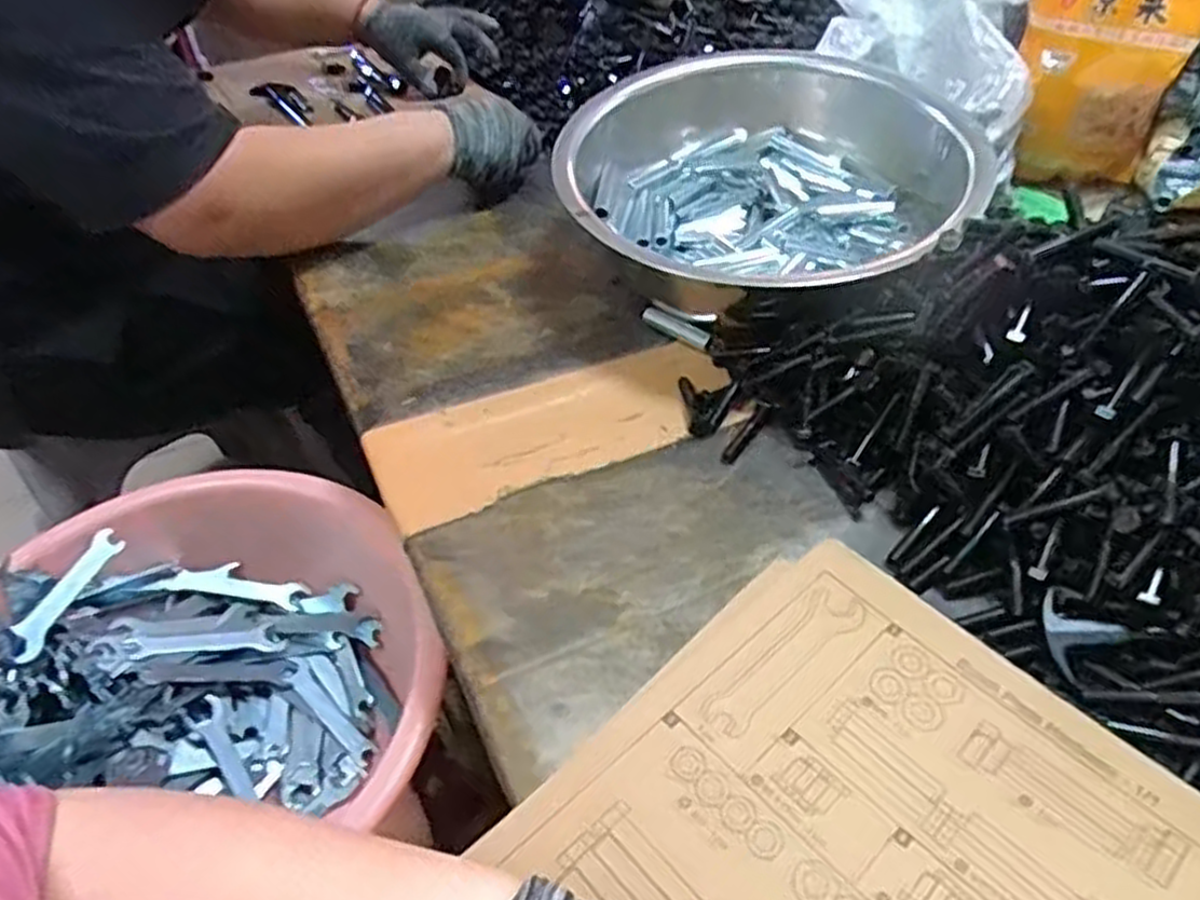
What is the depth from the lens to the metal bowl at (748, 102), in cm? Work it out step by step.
Opposite edges: (571, 214), (979, 126)
True size parallel to the image plane ≈ 37.2 cm
Size in pixels = sqrt((979 - 571)^2 + (214 - 126)^2) = 417 px
Focal length ≈ 830 px
Distance = focal length * true size / size in pixels = 830 * 37.2 / 417 = 74.0 cm
